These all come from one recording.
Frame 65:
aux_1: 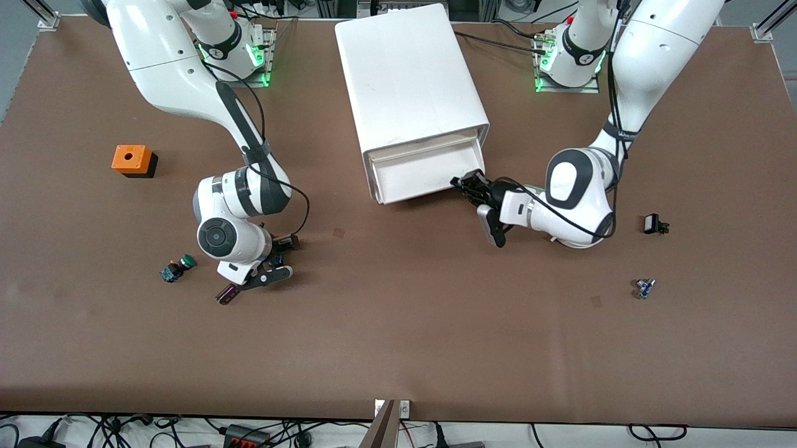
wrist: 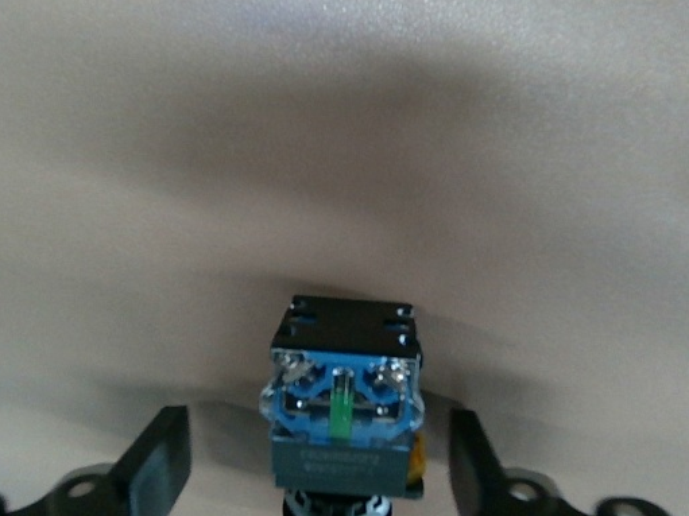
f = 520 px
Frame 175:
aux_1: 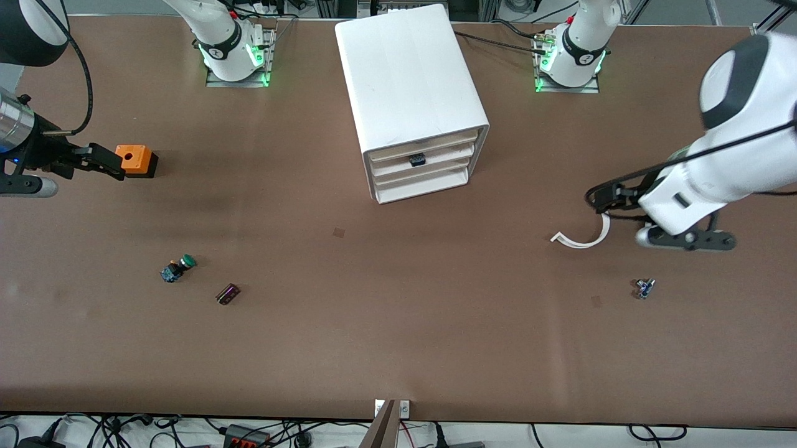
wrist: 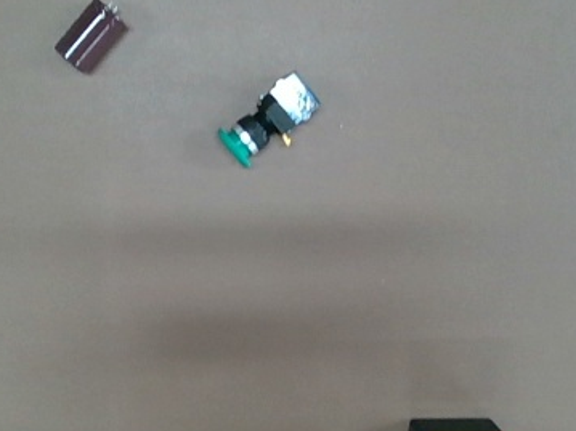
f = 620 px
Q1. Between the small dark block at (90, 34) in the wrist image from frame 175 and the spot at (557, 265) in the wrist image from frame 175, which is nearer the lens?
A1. The small dark block at (90, 34) in the wrist image from frame 175

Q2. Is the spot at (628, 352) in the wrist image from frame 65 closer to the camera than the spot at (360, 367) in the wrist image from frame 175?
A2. Yes

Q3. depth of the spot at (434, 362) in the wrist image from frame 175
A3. ~55.4 centimetres

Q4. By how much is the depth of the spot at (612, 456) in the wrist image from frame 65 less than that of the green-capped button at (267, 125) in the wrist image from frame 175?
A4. 34.2 centimetres

